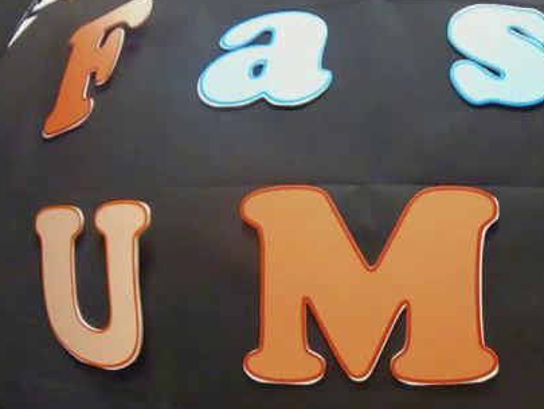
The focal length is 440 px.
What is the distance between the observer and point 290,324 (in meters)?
0.637

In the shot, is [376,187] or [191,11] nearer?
[376,187]

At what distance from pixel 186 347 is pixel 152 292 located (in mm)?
122

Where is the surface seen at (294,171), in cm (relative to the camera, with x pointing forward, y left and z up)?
(68.2, -3.5, 5.9)

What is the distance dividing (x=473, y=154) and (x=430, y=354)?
0.356 m

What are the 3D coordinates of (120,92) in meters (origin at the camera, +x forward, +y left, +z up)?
(0.858, 0.342, 0.264)

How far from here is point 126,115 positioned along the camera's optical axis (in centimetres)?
83.4

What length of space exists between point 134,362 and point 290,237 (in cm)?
40.6

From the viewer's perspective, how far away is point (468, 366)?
0.543 meters

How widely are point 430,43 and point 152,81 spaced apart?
0.536 meters

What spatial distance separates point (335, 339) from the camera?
0.613 metres

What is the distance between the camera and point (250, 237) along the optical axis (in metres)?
0.681

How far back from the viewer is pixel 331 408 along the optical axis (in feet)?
1.993

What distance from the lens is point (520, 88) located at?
586 millimetres

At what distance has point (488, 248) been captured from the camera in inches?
22.30

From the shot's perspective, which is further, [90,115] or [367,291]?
[90,115]

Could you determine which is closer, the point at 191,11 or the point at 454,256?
the point at 454,256

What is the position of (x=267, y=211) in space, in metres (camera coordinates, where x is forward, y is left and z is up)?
(0.677, 0.007, -0.013)

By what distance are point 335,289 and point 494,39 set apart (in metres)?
0.543

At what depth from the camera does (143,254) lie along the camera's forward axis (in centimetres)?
75.3

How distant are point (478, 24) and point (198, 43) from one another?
52.9 cm
